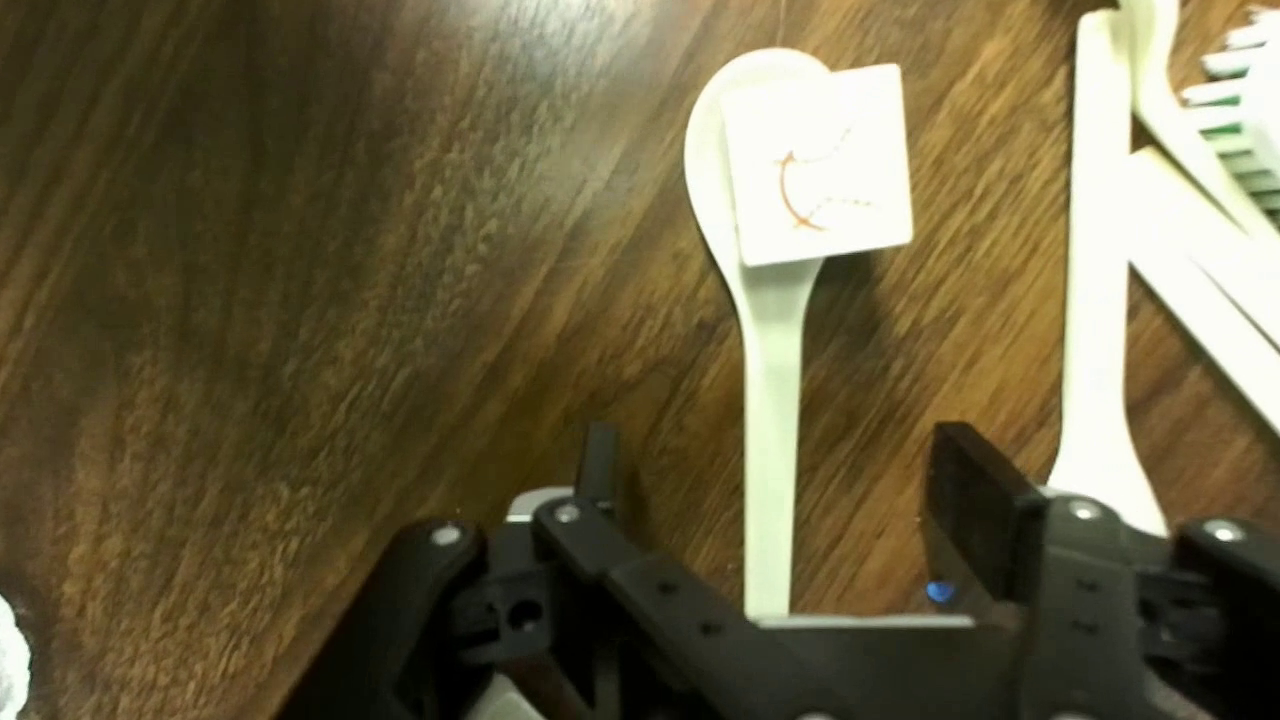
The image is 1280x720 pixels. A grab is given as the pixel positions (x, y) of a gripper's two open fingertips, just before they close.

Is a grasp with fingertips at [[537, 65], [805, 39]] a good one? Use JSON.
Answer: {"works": false, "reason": "misses"}

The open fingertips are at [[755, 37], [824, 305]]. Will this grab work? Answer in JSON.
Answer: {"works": true}

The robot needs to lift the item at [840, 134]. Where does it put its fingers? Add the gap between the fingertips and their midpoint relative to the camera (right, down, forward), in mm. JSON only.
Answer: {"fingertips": [[674, 191], [933, 155]], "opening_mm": 57, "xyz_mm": [35, -42, 161]}

